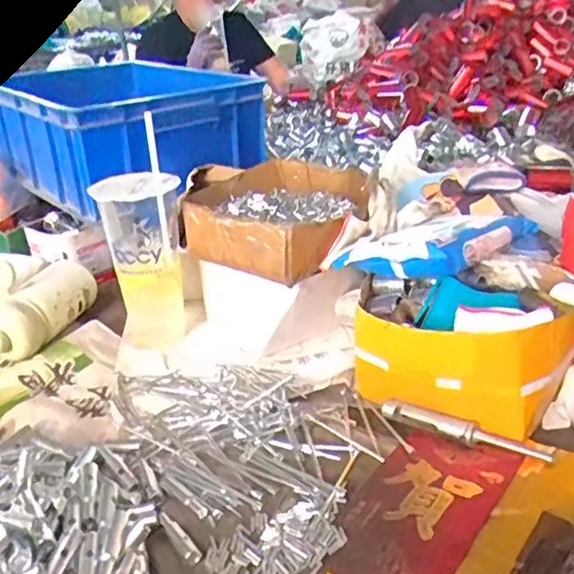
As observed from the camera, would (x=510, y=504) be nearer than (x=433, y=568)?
No

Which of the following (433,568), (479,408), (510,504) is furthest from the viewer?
(479,408)

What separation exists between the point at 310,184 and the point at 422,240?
24.4 cm

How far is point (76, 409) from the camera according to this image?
1.899 ft

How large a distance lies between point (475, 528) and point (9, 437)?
0.398 metres

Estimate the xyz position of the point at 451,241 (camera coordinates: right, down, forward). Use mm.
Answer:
(143, -39, 528)

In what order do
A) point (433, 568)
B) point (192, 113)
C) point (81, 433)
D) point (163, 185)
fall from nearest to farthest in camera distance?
1. point (433, 568)
2. point (81, 433)
3. point (163, 185)
4. point (192, 113)

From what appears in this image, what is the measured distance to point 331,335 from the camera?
0.656m

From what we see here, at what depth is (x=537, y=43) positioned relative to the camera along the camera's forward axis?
4.844 ft

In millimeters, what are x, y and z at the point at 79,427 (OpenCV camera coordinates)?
(-190, 129, 558)

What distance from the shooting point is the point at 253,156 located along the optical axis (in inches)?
35.45

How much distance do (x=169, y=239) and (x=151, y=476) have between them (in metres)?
0.265

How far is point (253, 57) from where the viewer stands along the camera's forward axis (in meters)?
2.057

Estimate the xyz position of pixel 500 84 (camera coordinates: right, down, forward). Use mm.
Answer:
(445, -423, 1270)

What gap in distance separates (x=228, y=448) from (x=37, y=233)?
0.521 metres

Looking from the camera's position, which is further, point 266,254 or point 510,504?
point 266,254

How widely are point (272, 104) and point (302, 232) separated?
128.4 cm

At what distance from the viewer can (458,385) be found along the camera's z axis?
0.469 metres

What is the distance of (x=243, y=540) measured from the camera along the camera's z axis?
0.415 meters

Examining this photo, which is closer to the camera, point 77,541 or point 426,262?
point 77,541

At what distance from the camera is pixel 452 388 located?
18.65 inches

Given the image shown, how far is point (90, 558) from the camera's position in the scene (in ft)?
1.247

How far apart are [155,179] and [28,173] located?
38.7 centimetres
